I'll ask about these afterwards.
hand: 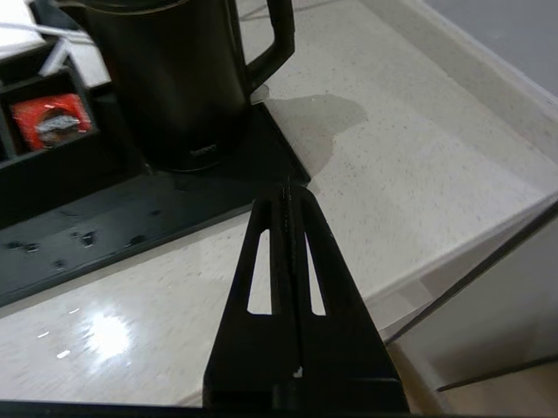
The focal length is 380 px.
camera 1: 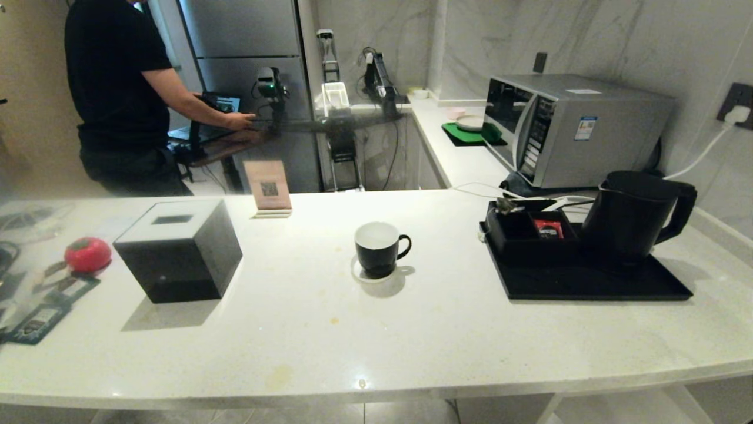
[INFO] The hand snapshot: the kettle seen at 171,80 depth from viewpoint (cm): 30.4
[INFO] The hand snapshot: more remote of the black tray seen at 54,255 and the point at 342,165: point at 342,165
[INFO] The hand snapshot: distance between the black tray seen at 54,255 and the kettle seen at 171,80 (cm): 20.2
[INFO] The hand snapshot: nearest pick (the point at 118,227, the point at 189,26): point at 189,26
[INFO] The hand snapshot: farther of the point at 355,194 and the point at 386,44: point at 386,44
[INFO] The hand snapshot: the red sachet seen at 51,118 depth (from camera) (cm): 37.0
